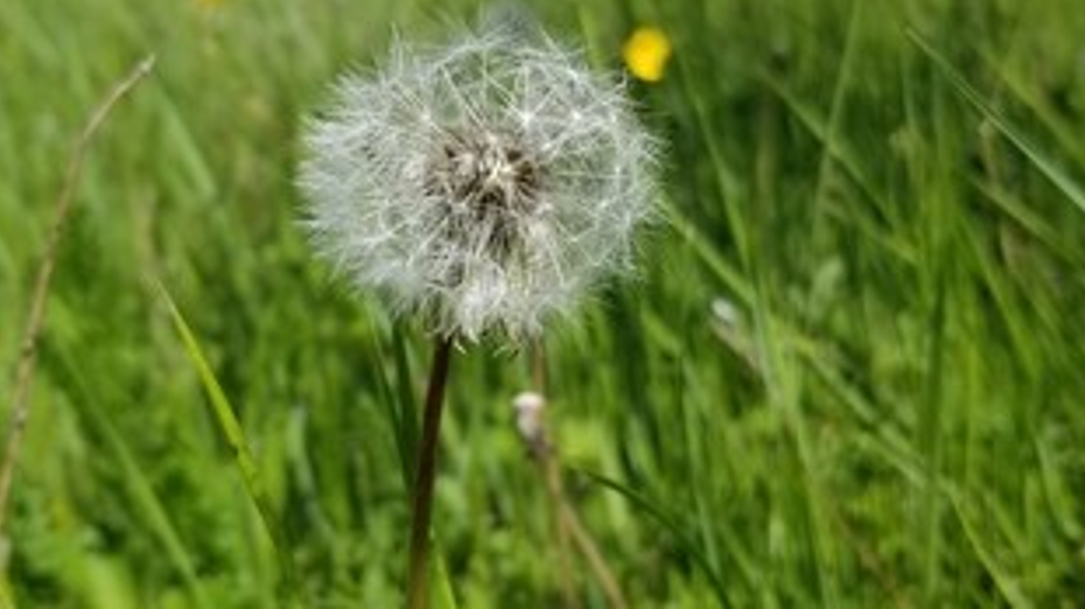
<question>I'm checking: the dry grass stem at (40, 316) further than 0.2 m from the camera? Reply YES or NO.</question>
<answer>YES</answer>
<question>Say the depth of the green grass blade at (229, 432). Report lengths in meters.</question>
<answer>Roughly 0.292 m</answer>
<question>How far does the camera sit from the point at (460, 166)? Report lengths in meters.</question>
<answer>Roughly 0.307 m</answer>
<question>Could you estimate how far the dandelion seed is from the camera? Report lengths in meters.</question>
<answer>Roughly 0.305 m</answer>
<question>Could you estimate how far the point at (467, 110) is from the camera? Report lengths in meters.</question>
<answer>Roughly 0.316 m</answer>
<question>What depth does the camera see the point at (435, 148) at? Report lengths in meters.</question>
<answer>Roughly 0.312 m</answer>
